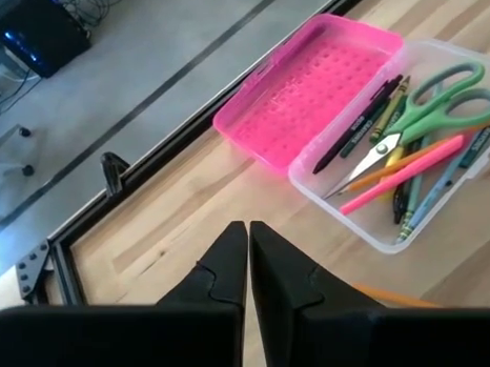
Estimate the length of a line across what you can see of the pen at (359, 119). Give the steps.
Actual size: about 14.7 cm
Edge pixels: (313, 172), (400, 74)
Size in the image = sqrt((400 - 313)^2 + (172 - 74)^2) = 131 px
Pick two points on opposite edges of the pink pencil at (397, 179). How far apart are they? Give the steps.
Actual size: about 13.1 cm
Edge pixels: (342, 212), (466, 138)
Size in the image = sqrt((466 - 342)^2 + (212 - 138)^2) = 144 px
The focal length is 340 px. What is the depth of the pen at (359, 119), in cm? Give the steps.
Distance = focal length * actual size / size in the image = 340 * 14.7 / 131 = 38.2 cm
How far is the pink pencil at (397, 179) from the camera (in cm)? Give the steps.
Distance = focal length * actual size / size in the image = 340 * 13.1 / 144 = 30.9 cm
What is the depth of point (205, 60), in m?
1.993
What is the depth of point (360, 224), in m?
0.338
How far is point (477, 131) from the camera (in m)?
0.314
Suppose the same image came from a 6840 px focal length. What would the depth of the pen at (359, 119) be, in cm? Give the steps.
Distance = focal length * actual size / size in the image = 6840 * 14.7 / 131 = 767.5 cm
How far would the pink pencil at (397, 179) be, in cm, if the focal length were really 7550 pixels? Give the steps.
Distance = focal length * actual size / size in the image = 7550 * 13.1 / 144 = 686.8 cm
